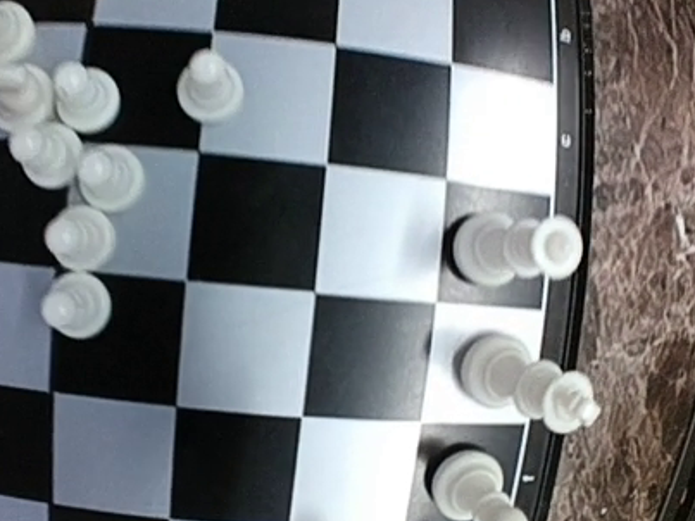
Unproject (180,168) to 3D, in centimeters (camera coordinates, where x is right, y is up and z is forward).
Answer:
(-4.0, 2.2, 13.8)

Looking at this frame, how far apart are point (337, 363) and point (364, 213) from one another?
38 millimetres

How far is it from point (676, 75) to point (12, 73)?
209mm

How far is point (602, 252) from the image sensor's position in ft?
0.591

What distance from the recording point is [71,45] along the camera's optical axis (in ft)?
0.433

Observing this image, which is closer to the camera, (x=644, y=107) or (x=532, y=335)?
(x=532, y=335)

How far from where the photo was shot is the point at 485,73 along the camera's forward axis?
0.153 m

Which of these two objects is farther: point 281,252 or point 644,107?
point 644,107

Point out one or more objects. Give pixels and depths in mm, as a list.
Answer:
- board (392, 116): 148 mm

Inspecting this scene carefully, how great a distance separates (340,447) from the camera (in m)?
0.147

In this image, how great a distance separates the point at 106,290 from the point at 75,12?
0.073 metres

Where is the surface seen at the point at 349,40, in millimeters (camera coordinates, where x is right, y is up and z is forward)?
(1, 56, 146)

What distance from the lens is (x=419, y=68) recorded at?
150 millimetres

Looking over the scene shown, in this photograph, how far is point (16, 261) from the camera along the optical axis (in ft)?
0.428

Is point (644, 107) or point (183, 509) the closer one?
point (183, 509)

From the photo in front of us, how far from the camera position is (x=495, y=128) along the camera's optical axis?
0.154 m

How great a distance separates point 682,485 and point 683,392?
37 mm

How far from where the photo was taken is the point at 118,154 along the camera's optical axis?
0.129m
